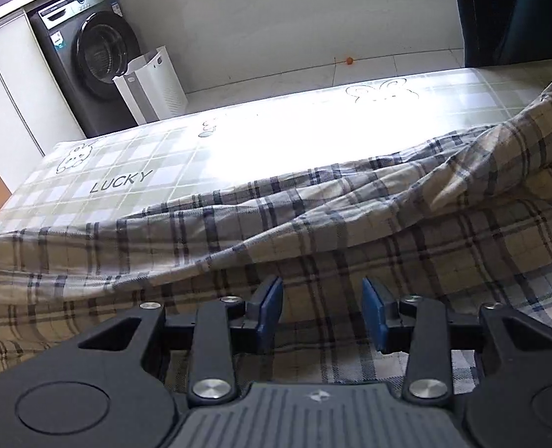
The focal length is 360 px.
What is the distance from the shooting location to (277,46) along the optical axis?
180.1 cm

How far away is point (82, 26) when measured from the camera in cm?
150.7

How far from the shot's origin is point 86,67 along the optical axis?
5.176 feet

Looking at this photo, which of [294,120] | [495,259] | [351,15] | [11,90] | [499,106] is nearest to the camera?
[495,259]

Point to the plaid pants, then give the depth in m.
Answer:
[471, 212], 0.221 m

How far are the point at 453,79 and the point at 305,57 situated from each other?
1.593 meters

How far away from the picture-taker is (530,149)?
21.4 centimetres

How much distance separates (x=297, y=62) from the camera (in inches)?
72.57

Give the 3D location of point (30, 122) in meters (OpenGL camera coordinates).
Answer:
(-1.094, 0.421, -1.370)

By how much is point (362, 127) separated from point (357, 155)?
49 mm

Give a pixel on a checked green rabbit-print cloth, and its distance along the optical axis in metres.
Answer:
(149, 158), 0.451 metres

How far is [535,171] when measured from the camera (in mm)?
223

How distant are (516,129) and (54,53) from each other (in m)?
1.838

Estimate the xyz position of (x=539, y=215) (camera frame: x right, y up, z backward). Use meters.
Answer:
(0.169, 0.003, -0.201)

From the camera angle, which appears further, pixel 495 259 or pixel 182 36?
pixel 182 36

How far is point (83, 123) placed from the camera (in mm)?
1648

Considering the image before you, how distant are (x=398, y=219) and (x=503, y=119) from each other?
0.585ft

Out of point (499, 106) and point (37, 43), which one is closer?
point (499, 106)

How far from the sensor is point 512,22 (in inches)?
13.26
